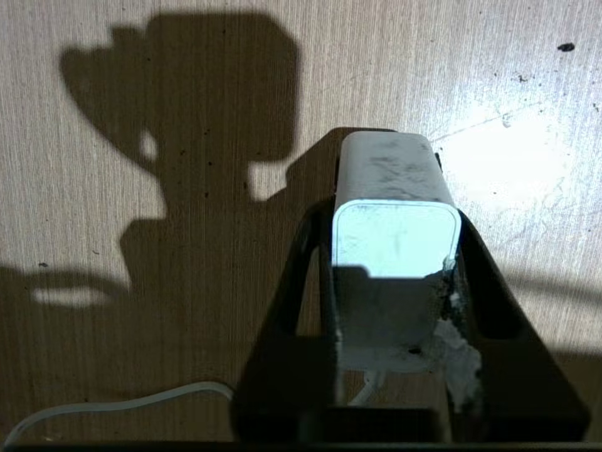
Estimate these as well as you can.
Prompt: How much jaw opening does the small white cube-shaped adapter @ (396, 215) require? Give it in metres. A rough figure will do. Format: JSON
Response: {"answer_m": 0.03}

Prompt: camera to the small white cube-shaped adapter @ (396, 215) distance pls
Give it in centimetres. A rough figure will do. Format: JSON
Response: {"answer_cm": 10}

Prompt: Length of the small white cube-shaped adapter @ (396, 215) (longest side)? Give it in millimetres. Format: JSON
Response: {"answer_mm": 77}

